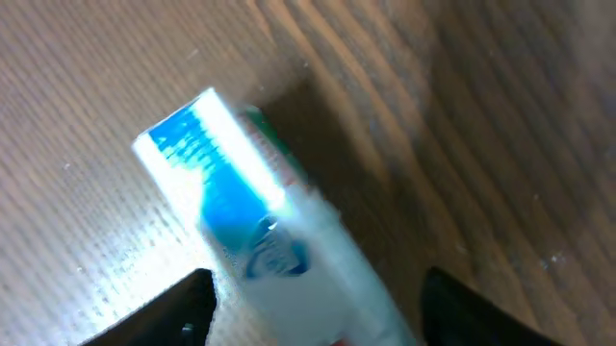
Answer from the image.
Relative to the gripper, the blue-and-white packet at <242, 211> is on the left.
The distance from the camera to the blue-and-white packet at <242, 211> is 2.9 inches.
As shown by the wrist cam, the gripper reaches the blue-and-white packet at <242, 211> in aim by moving up.
